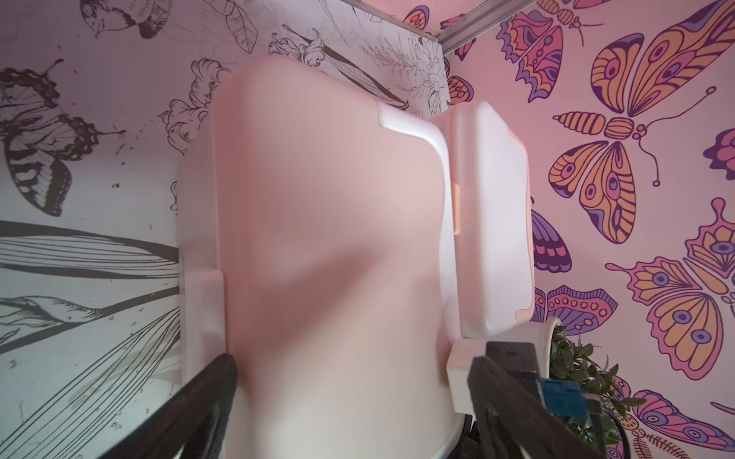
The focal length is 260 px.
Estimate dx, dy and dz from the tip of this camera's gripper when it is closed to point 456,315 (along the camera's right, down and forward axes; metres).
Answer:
(0.077, 0.014, 0.100)

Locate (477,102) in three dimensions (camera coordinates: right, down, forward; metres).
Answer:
(0.115, -0.108, 0.240)

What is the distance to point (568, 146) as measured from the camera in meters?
0.451

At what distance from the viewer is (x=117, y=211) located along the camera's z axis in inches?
7.01

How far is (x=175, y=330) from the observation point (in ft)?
0.639

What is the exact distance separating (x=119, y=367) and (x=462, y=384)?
231 mm

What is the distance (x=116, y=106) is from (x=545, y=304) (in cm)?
70.7

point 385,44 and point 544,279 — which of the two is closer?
point 385,44

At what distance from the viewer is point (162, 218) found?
7.66 inches

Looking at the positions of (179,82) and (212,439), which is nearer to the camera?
(212,439)

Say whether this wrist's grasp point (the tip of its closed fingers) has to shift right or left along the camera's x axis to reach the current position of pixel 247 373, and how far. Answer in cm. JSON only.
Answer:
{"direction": "left", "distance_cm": 3.9}

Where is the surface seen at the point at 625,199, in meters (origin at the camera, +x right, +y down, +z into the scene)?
(0.443, -0.040, 0.419)

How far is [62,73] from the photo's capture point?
16.5cm

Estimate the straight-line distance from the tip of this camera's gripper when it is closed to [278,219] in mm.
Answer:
61

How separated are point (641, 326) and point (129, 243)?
72.0 centimetres

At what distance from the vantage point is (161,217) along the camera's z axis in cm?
19.5

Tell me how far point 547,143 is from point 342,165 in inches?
20.29

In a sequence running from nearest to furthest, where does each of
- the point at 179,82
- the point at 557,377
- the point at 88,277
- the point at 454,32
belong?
the point at 88,277 → the point at 179,82 → the point at 557,377 → the point at 454,32

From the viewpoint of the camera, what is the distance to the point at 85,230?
0.549 feet

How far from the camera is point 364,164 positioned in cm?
12.8

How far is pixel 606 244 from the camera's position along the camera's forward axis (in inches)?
17.68

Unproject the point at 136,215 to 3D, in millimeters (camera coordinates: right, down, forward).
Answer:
(-157, -7, 185)

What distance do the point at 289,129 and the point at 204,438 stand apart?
101mm

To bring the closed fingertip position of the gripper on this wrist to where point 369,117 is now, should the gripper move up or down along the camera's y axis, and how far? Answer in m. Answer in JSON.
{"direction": "up", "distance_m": 0.102}

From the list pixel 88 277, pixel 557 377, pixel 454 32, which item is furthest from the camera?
pixel 454 32

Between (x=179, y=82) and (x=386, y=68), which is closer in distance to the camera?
(x=179, y=82)

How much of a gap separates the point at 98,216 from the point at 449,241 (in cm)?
24.3
